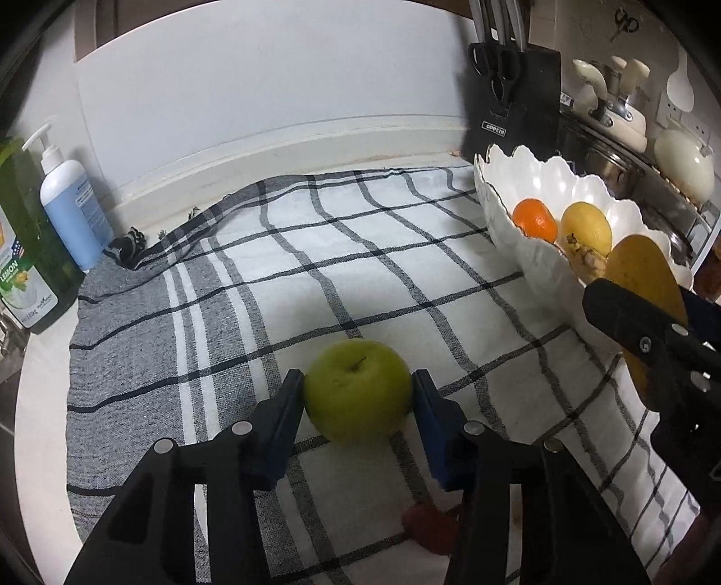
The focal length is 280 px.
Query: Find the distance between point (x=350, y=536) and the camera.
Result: ~3.8 inches
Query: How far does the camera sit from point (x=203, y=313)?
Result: ~7.0 inches
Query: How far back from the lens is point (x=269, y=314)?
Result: ~7.0 inches
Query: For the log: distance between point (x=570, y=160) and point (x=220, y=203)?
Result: ~22.8 inches
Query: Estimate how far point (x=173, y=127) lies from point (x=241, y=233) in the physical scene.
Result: ~6.6 inches
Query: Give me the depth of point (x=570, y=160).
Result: ~14.0 inches
